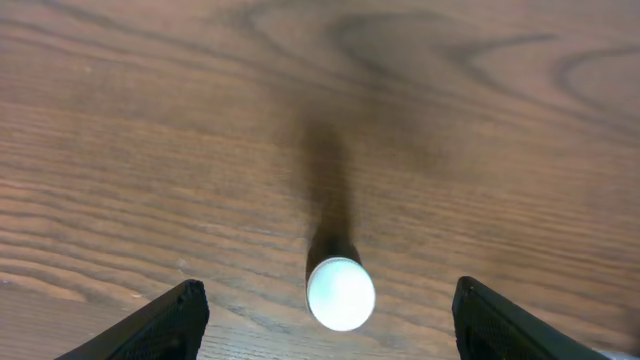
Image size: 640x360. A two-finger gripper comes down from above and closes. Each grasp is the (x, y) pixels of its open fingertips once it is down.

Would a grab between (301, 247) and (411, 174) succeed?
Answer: No

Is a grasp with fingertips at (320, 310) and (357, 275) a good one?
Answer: No

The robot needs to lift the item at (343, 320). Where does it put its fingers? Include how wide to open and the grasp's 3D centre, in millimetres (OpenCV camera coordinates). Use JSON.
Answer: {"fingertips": [[292, 315], [377, 260]], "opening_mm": 53, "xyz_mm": [7, 56, 171]}

